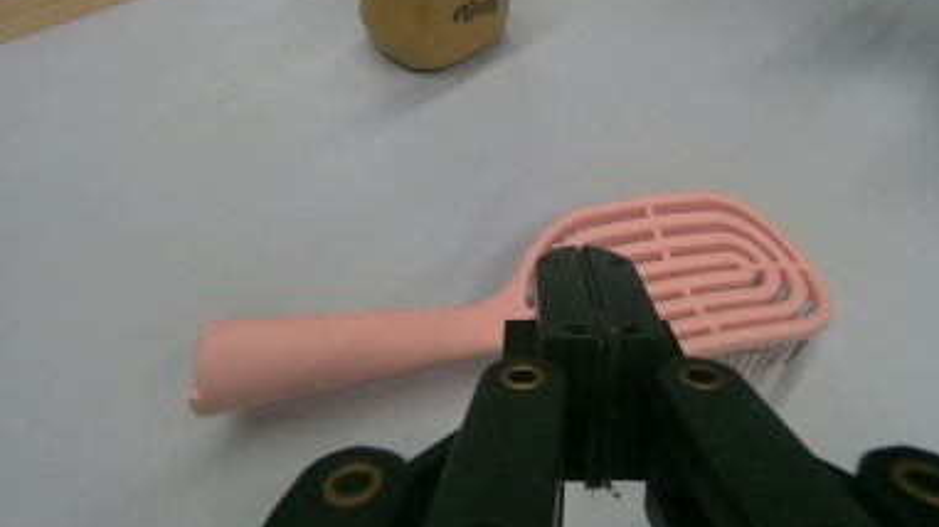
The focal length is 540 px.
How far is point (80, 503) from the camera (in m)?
0.168
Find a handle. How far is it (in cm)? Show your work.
Position in the image: (269, 360)
Edge pixels: (196, 370), (501, 309)
Apparent size = sqrt((501 - 196)^2 + (370 - 309)^2) = 311 px
Physical size: about 9.7 cm
Distance = focal length * physical size / apparent size = 540 * 9.7 / 311 = 16.8 cm
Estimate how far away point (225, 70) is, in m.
0.293
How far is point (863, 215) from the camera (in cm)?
26.2
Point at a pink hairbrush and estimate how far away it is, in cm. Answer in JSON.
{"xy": [738, 291], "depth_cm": 18.9}
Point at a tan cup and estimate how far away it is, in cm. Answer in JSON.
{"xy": [432, 8], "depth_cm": 27.1}
